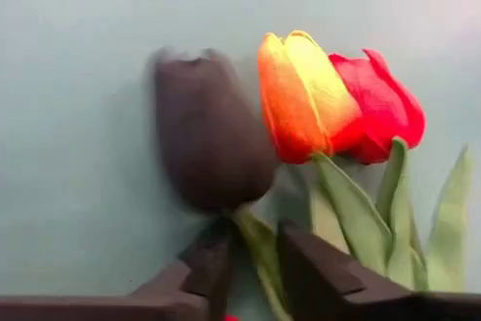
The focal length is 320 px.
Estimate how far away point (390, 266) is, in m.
0.114
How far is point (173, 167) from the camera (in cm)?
9.6
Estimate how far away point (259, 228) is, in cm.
10.6
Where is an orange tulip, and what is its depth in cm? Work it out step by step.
Position in the image: (311, 111)
Endpoints: (289, 34), (323, 152)
Apparent size = sqrt((323 - 289)**2 + (152 - 34)**2) = 123 px
True size ~ 4.0 cm
Depth = focal length * true size / apparent size = 320 * 4.0 / 123 = 10.4 cm
